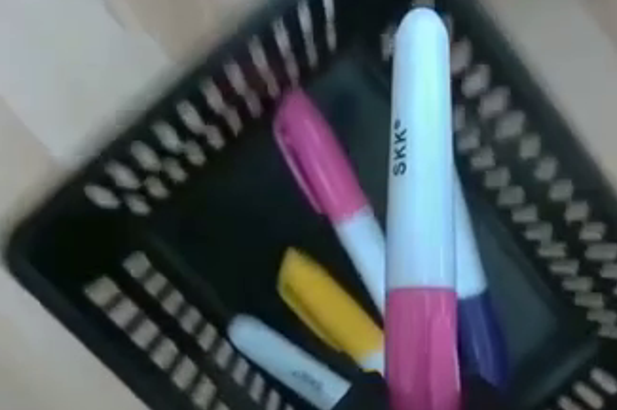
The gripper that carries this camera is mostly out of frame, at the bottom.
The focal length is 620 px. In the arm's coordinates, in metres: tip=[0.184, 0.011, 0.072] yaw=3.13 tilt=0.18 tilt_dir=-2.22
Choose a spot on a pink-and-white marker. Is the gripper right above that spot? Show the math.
Pink-and-white marker: at (414, 228)
Spot straight below the gripper: (421, 392)
Error right in the image ≈ -0.002 m
Error up in the image ≈ 0.029 m
Image right, in the arm's axes = (cos(yaw), sin(yaw)) = (cos(3.13), sin(3.13)) = (-1.000, 0.012)
Image up, in the arm's axes = (-sin(yaw), cos(yaw)) = (-0.012, -1.000)
Move = error right × image right + error up × image up = -0.002 × (-1.000, 0.012) + 0.029 × (-0.012, -1.000) = (0.002, -0.029) m
New position = tip + move = (0.184, 0.011) + (0.002, -0.029) = (0.186, -0.018) m
Distance to move = √(0.002² + (-0.029)²) = 0.029 m
Lined up (within 0.02 m)? 0.029 ≥ 0.02, so no
